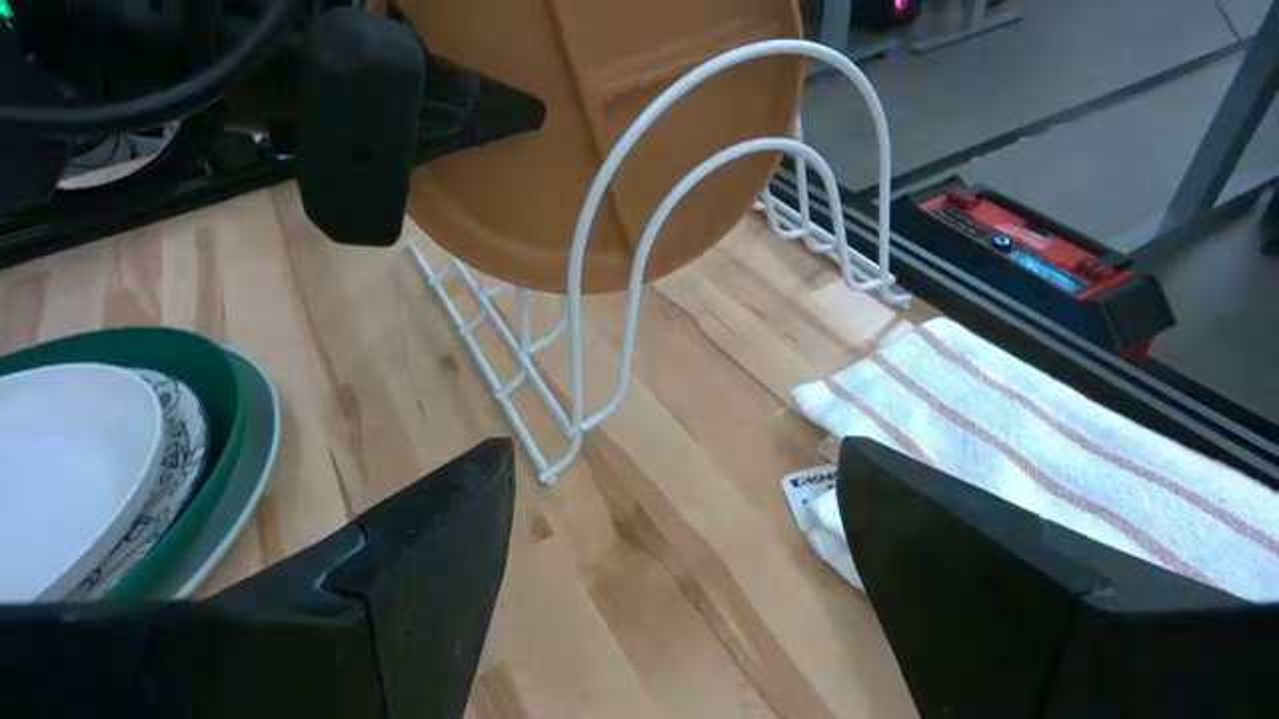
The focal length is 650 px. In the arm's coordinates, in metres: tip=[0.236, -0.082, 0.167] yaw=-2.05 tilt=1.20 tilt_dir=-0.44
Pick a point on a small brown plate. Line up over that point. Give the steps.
Small brown plate: pixel (580, 120)
Spot straight below the gripper: below the image
Gap right in the image ≈ -0.039 m
Gap up in the image ≈ 0.215 m
Image right, in the arm's axes = (cos(yaw), sin(yaw)) = (cos(-2.05), sin(-2.05)) = (-0.461, -0.887)
Image up, in the arm's axes = (-sin(yaw), cos(yaw)) = (0.887, -0.461)
Move = gap right × image right + gap up × image up = -0.039 × (-0.461, -0.887) + 0.215 × (0.887, -0.461) = (0.209, -0.065) m
New position = tip + move = (0.236, -0.082) + (0.209, -0.065) = (0.445, -0.147) m
Length of the move = √(0.209² + (-0.065)²) = 0.219 m
Already lined up (within 0.02 m)? 0.219 ≥ 0.02, so no
